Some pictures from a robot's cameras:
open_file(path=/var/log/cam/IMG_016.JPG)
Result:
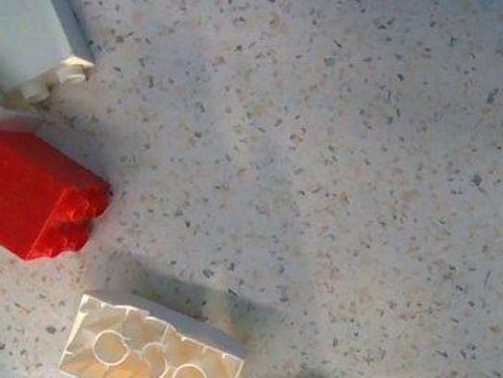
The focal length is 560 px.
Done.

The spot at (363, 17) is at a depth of 210 millimetres.
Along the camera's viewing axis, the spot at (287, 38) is 217 millimetres out.
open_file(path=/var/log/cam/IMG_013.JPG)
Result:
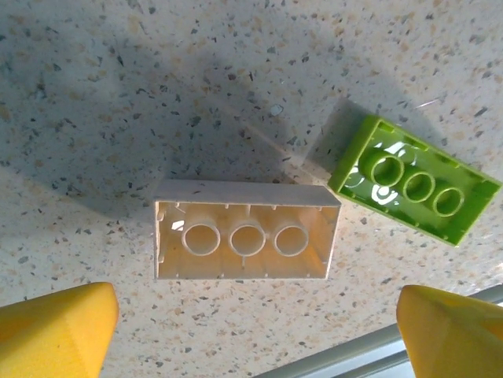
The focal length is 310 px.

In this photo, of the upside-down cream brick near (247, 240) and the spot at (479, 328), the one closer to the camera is the spot at (479, 328).
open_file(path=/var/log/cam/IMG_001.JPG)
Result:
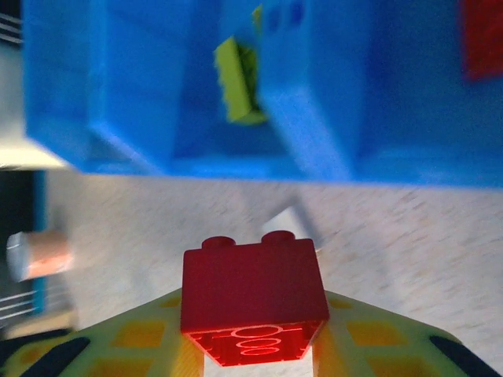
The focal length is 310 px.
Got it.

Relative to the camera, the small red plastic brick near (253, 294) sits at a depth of 69 millimetres.
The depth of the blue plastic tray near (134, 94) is 224 millimetres.
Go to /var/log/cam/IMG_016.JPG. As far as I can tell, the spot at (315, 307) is 216 millimetres from the camera.
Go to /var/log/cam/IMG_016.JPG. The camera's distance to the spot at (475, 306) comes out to 203 millimetres.
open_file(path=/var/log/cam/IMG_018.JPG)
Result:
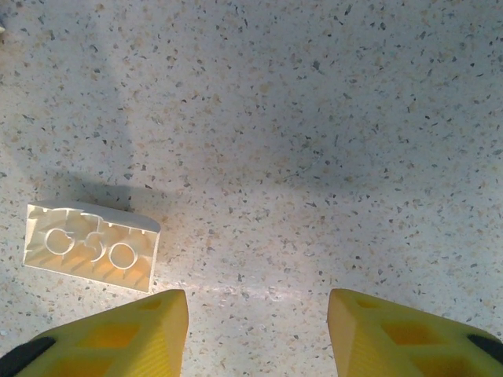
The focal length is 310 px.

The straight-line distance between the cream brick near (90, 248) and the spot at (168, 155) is 58 millimetres.
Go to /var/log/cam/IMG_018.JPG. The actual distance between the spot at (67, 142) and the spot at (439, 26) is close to 192 millimetres.
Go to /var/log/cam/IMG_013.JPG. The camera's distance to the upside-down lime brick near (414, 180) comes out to 121 millimetres.
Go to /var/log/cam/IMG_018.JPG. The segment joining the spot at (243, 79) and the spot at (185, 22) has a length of 39 millimetres.
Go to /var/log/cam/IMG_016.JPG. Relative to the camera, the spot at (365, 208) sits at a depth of 211 millimetres.
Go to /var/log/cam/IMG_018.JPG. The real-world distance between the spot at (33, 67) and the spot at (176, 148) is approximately 83 millimetres.
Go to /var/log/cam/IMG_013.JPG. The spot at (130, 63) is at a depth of 103 millimetres.
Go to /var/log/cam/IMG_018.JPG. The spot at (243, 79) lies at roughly 150 millimetres from the camera.
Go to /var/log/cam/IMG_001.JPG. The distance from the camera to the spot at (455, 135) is 177 millimetres.
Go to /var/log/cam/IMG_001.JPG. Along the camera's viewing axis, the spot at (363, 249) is 214 millimetres out.
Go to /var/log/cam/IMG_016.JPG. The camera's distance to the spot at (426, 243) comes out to 207 millimetres.
